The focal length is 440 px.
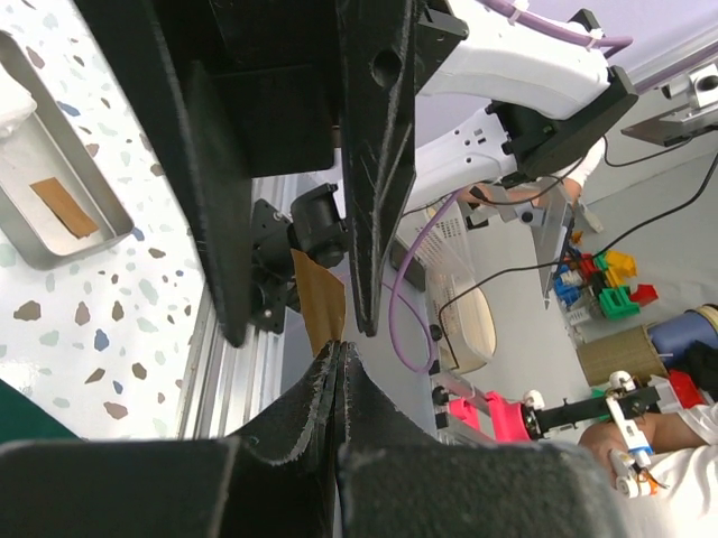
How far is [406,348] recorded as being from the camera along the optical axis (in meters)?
0.872

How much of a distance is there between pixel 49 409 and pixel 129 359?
2.91 inches

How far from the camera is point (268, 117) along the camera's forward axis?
0.156m

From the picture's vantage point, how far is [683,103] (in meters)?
0.722

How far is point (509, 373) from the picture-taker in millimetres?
2586

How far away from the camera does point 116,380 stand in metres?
0.364

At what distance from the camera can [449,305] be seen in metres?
1.214

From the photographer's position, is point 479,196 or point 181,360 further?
point 479,196

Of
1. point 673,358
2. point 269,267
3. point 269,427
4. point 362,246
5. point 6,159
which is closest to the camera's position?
point 269,427

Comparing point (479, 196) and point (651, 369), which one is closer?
point (479, 196)

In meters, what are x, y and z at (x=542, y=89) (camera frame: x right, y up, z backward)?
(0.137, 0.143, -0.338)

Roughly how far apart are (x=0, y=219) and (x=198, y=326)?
0.627 feet

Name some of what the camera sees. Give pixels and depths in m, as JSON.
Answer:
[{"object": "blue cylinder", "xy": [687, 336], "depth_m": 2.179}, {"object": "pink fitting", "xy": [495, 409], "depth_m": 1.056}]

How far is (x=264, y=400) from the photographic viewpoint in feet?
1.620

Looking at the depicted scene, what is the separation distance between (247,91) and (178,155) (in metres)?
0.038

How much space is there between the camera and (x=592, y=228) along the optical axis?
3160 millimetres

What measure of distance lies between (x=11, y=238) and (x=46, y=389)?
121mm

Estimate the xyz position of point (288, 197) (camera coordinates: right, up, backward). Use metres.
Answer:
(-0.127, 0.123, -0.716)
